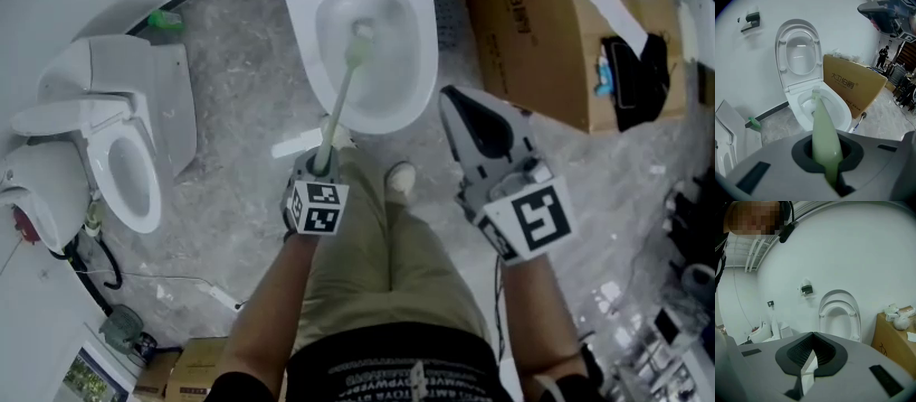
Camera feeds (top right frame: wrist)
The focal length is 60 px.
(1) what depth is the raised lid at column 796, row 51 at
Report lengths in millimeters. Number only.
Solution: 371
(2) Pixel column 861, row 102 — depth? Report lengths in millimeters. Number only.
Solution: 519
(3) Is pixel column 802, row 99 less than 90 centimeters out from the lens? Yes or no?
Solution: yes
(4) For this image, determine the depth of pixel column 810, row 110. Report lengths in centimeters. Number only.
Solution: 57.5
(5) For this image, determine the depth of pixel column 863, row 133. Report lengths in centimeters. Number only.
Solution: 53.0
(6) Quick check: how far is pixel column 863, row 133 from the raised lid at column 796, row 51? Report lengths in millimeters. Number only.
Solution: 1082
